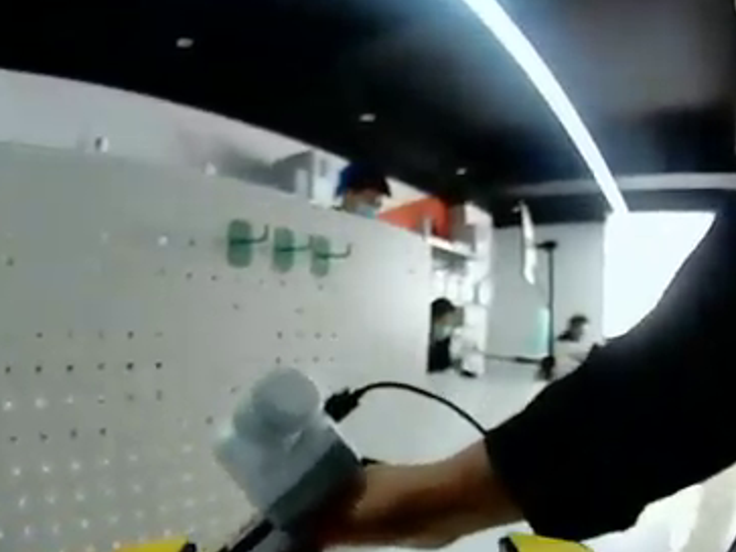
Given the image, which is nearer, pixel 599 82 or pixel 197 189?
pixel 197 189

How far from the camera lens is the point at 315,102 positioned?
3180 millimetres

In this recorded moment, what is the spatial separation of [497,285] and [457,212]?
3.460 feet

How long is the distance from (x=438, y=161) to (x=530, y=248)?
236.6 cm

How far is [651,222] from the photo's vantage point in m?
4.558

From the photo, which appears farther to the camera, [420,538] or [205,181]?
[205,181]

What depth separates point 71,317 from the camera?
265 mm

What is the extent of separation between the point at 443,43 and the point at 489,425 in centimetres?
259.7

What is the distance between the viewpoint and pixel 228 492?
35.7 centimetres

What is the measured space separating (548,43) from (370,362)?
9.930ft

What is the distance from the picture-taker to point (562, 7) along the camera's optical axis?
217.5cm

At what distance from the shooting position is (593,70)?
2.765 metres

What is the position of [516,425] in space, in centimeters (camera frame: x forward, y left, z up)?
(22.8, -8.7, -8.3)

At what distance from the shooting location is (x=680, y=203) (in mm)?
4300

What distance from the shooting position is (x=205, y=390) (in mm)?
350

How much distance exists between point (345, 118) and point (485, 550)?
11.398 feet

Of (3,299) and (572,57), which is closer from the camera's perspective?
(3,299)

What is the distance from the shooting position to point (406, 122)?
3.608 m

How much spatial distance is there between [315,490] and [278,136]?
3545 mm

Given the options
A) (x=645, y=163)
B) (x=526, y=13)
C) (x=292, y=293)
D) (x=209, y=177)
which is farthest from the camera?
(x=645, y=163)

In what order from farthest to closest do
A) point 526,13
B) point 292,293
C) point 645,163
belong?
point 645,163
point 526,13
point 292,293

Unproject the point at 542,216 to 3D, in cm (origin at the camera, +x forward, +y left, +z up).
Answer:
(531.0, -227.5, 83.6)

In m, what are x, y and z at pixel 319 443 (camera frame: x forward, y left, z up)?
(0.213, 0.025, -0.087)
